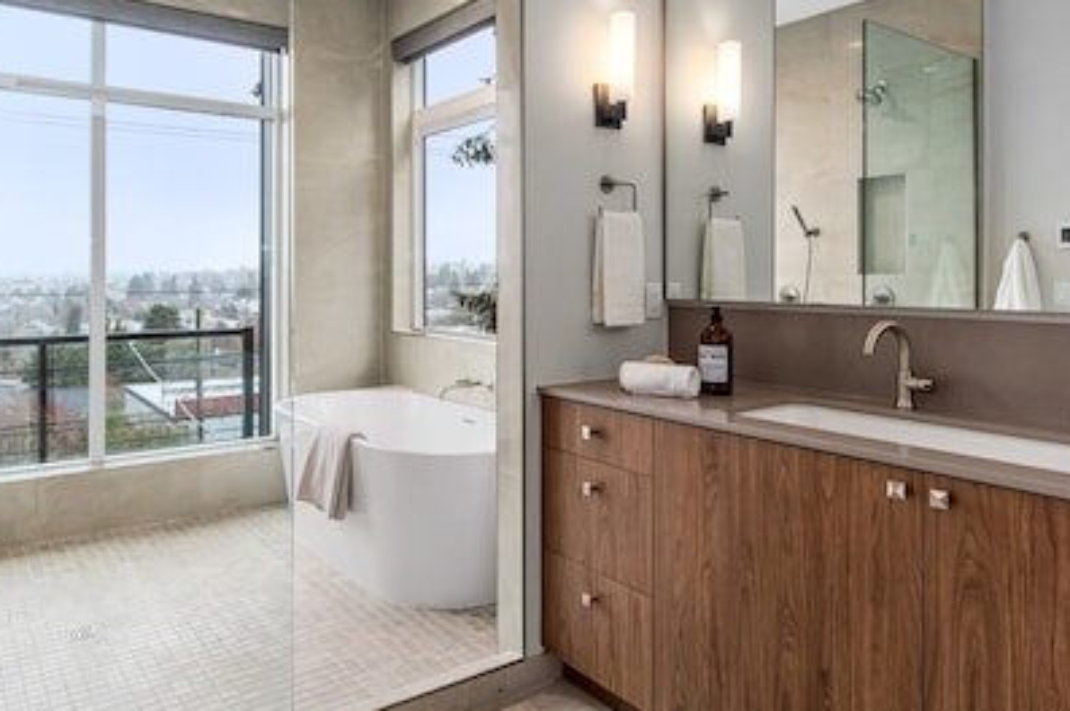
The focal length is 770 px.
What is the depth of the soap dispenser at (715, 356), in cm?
227.7
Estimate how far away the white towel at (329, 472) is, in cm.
295.1
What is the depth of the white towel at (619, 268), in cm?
249.6
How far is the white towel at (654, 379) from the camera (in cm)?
220.1
